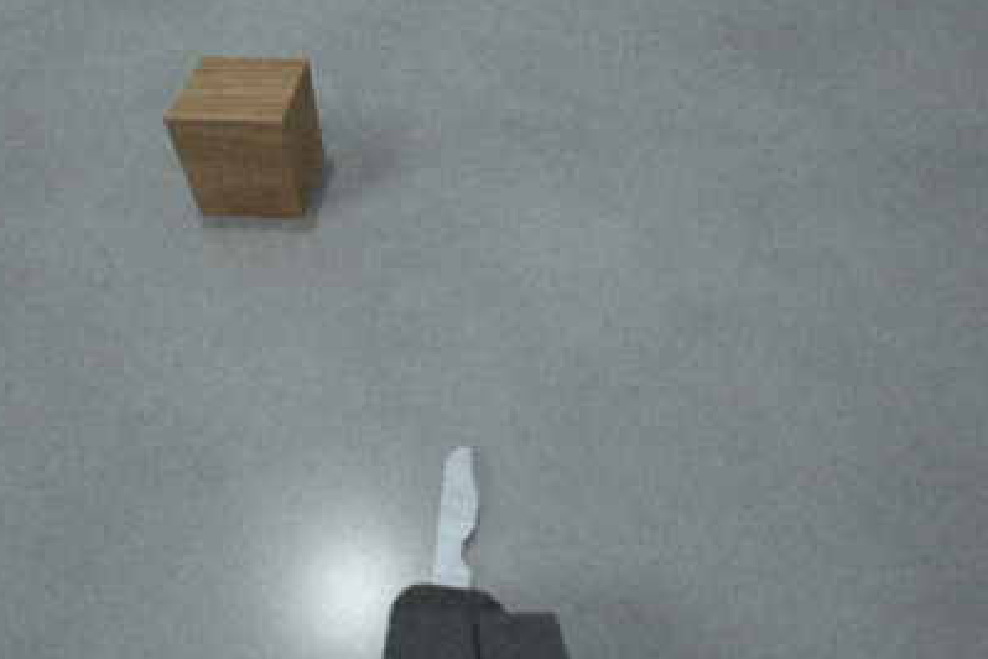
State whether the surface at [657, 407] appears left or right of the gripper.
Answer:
Right, as far as I can tell.
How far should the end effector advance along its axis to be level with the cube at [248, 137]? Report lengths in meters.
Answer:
That'd be 0.096 meters.
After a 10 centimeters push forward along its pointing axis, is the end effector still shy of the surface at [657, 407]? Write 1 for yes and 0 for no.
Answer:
0
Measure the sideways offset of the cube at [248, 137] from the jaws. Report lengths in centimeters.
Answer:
5.1 centimeters to the left.
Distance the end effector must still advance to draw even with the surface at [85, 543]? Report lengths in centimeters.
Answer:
3.0 centimeters more.
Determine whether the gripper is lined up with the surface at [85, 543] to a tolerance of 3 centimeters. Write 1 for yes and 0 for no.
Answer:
0
